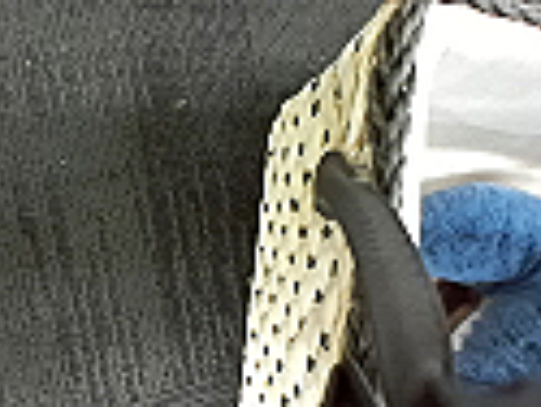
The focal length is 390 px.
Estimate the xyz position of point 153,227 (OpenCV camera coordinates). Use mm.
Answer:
(-84, 17, 286)

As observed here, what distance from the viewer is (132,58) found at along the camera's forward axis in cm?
28.8

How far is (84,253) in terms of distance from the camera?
0.272 m

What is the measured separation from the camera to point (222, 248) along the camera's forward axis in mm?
300

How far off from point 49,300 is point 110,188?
8.4cm

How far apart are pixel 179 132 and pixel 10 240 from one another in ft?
0.427

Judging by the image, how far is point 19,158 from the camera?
0.864 ft

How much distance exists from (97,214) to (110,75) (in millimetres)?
98

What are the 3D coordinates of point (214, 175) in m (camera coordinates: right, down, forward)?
(-0.042, -0.021, 0.300)

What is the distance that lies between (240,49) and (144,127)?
0.097 metres

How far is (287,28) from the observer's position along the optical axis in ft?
1.067

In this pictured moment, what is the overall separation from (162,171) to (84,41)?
102mm

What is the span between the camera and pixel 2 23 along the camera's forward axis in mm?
266

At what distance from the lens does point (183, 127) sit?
11.62 inches

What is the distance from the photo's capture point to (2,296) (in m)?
0.257

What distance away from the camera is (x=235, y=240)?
30.2cm

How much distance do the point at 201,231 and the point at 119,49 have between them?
142mm

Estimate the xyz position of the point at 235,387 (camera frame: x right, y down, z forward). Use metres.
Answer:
(-0.026, 0.143, 0.298)
